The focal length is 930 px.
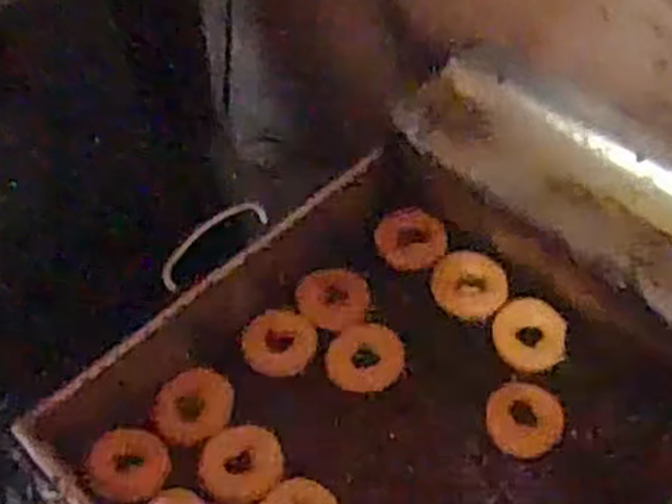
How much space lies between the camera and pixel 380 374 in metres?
0.89

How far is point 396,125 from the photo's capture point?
0.95 metres

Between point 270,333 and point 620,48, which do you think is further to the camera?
point 270,333

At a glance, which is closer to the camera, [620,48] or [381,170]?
[620,48]

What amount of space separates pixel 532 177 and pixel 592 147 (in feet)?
0.21

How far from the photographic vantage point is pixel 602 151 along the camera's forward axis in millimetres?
865

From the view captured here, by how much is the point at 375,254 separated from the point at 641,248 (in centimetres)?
26.8

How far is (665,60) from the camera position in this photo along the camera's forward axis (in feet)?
2.54

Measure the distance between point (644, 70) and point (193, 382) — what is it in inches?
19.53

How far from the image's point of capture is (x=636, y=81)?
31.99 inches

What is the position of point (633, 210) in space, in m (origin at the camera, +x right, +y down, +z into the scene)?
(0.272, -0.038, 0.852)

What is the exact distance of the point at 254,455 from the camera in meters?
0.84

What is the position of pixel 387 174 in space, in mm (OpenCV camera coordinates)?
(52, -80, 957)

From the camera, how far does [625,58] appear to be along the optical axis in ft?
2.65

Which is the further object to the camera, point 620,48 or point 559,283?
point 559,283

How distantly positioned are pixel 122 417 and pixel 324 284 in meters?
0.24

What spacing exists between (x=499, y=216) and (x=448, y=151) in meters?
0.08

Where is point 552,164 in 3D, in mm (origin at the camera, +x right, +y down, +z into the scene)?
(207, -84, 893)

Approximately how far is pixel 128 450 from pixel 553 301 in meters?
0.43

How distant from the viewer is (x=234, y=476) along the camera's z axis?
833mm

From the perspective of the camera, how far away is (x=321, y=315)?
0.92m
